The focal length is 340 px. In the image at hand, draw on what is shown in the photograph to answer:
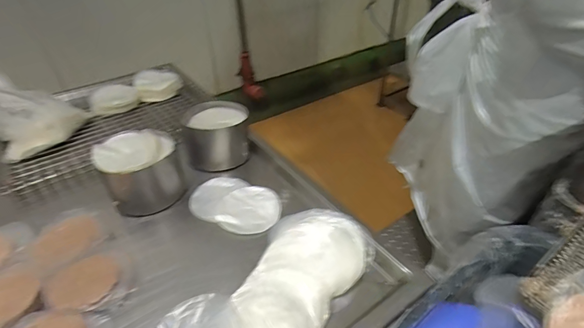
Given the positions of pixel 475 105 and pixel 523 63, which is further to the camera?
pixel 475 105

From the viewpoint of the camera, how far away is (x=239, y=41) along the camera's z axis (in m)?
2.496

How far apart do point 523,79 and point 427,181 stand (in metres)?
0.483

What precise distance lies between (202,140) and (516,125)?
0.633m

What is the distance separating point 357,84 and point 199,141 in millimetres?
2269

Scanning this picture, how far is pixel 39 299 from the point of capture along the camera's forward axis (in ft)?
1.614

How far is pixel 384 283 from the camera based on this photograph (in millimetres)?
530

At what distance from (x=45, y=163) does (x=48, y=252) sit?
11.40 inches

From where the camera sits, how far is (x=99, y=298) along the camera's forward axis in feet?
1.613

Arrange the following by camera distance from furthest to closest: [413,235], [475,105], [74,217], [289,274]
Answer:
[413,235]
[475,105]
[74,217]
[289,274]

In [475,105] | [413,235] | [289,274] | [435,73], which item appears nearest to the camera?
[289,274]

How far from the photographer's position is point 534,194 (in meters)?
0.767

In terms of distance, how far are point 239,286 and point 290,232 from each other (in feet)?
0.372

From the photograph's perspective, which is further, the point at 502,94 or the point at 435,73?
the point at 435,73

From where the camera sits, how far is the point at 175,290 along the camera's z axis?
528mm

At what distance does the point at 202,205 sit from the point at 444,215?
0.670m

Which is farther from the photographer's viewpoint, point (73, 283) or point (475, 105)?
point (475, 105)

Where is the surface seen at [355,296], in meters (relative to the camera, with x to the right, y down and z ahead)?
(0.097, 0.203, 0.515)

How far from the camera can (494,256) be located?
1.689 feet

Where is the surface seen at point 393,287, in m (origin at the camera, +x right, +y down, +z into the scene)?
(0.157, 0.191, 0.523)

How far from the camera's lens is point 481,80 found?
708mm

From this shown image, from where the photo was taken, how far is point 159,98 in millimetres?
1025

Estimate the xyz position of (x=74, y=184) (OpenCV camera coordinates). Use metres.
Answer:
(-0.454, 0.042, 0.707)
